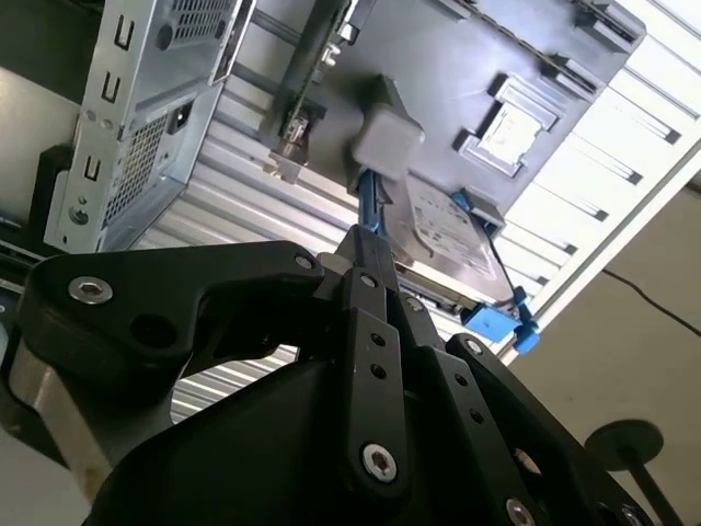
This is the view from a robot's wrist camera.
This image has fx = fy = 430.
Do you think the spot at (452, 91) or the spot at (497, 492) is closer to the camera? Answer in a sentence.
When the spot at (452, 91) and the spot at (497, 492) are compared by distance to the camera, the closer is the spot at (497, 492).

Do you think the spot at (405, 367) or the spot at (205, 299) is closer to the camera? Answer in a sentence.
When the spot at (405, 367) and the spot at (205, 299) are compared by distance to the camera, the closer is the spot at (205, 299).

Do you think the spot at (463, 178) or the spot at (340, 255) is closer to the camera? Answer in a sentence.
When the spot at (463, 178) and the spot at (340, 255) are compared by distance to the camera, the closer is the spot at (340, 255).

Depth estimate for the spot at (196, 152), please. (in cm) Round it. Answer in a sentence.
The camera is separated from the spot at (196, 152) by 35 cm.

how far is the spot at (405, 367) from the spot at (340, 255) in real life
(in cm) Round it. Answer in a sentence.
Going straight from the spot at (340, 255) to the spot at (405, 367) covers 6 cm.

